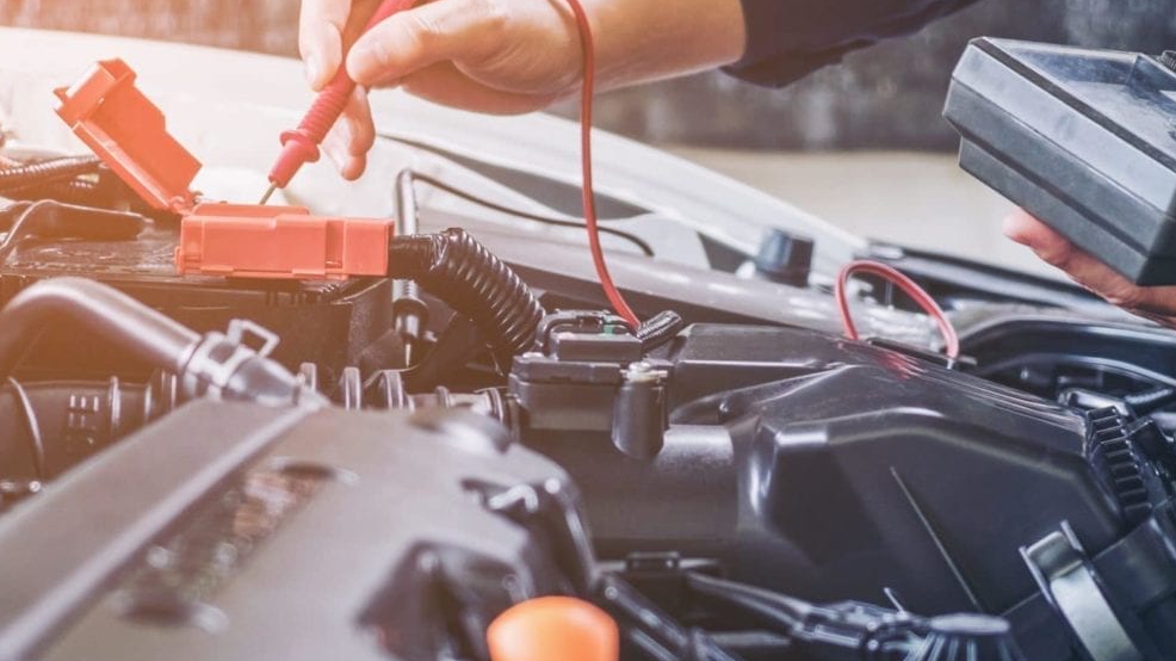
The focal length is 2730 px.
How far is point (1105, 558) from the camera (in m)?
0.766
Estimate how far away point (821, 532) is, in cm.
78.1
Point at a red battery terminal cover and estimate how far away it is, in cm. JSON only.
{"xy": [210, 221], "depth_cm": 79.5}
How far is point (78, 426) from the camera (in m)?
0.768
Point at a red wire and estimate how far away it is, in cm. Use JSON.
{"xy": [581, 109], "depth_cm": 93.4}
